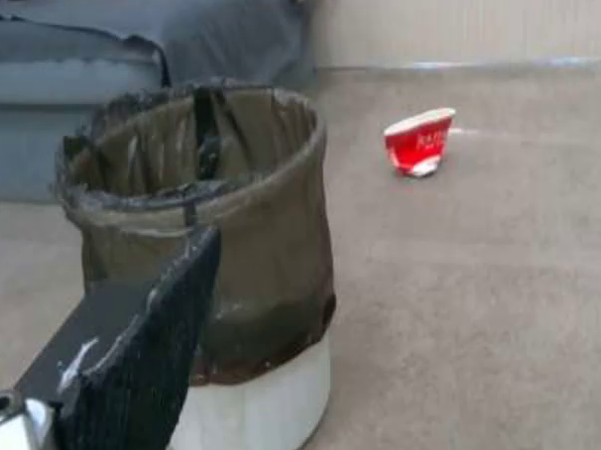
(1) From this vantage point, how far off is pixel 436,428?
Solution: about 48.8 cm
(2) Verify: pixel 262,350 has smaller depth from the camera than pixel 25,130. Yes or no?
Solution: yes
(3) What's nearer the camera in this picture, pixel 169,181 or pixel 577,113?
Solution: pixel 169,181
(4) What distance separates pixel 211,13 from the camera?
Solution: about 95.8 cm
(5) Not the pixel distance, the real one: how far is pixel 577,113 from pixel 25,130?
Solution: about 115.3 cm
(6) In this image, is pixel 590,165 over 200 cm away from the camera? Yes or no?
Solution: no
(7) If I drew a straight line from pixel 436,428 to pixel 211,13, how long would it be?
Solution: about 72.3 cm
